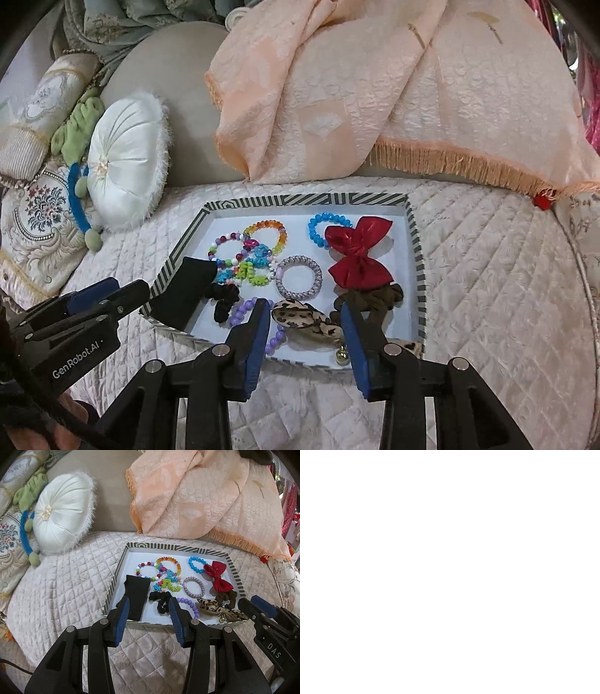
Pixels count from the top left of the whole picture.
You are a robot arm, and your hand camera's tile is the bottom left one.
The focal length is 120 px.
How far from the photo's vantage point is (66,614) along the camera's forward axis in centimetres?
22.2

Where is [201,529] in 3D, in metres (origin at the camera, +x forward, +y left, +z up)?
(0.359, -0.187, 0.154)

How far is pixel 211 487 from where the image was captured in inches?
10.73

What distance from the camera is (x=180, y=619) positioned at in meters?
0.082

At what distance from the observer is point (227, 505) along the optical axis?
27.2cm

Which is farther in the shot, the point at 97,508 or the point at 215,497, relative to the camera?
the point at 97,508

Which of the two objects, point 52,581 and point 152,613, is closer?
point 152,613

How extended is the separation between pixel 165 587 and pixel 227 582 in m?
0.162

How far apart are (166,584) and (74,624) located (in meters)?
0.241

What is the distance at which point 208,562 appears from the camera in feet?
1.084

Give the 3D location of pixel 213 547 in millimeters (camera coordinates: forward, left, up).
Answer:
(390, -248, 99)

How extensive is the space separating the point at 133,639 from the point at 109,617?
148mm

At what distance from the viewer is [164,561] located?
330mm

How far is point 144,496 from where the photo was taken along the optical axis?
1.039 ft

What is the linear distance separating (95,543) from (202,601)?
0.410 metres

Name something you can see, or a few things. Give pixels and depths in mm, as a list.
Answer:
- round white cushion (62, 512): 290 mm
- quilted pale-pink seat cover (62, 585): 277 mm
- striped-rimmed tray (120, 570): 287 mm
- fringed peach throw (187, 506): 333 mm

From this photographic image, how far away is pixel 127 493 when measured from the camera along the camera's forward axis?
36.9 centimetres

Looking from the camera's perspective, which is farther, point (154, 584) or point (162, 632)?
point (154, 584)
